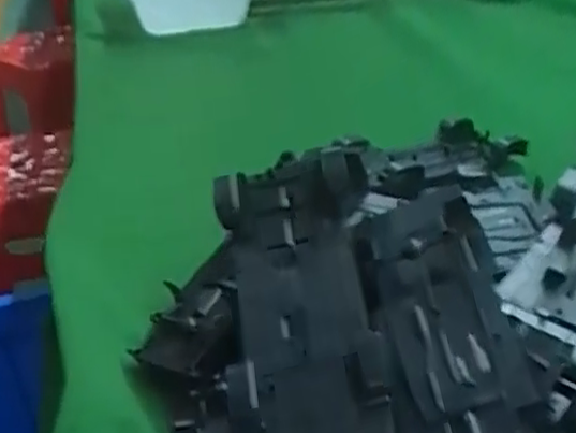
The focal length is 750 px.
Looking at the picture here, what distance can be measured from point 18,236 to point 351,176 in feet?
3.346

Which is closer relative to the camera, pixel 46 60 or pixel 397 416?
pixel 397 416

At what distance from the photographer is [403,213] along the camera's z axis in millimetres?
436

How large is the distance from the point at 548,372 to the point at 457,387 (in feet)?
0.146

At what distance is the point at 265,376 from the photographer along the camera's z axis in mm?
385

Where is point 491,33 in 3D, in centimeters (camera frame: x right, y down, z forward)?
(28.2, -25.2, 101.7)

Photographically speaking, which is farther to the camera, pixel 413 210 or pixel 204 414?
pixel 413 210

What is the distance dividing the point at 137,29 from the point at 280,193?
2.406 ft

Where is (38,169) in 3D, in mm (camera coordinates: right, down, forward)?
(-446, -84, 1370)

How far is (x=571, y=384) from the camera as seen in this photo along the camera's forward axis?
370 mm

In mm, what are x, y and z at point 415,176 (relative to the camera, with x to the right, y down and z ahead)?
(101, -31, 586)

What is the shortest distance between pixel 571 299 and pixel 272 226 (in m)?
0.181

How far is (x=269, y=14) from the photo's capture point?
3.473 ft

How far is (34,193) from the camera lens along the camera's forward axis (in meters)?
1.256

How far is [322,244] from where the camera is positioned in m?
0.434

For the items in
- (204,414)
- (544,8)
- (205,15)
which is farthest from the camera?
(205,15)

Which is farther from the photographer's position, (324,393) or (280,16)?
(280,16)

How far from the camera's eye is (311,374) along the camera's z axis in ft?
1.246

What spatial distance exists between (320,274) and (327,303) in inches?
0.83

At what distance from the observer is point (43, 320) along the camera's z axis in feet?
2.724

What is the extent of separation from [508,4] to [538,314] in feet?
2.205

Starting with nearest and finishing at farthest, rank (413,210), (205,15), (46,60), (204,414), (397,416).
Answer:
(397,416)
(204,414)
(413,210)
(205,15)
(46,60)

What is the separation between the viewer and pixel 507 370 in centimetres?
35.5
